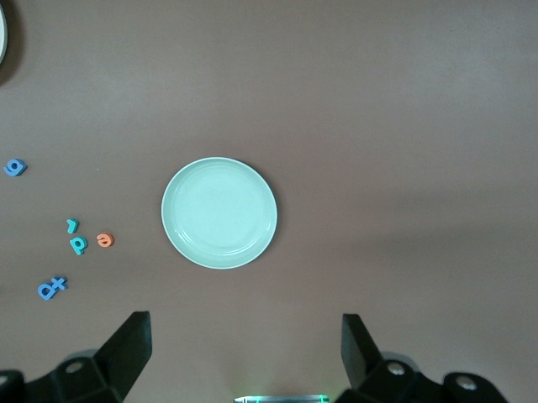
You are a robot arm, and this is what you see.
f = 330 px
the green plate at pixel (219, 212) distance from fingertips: 424 millimetres
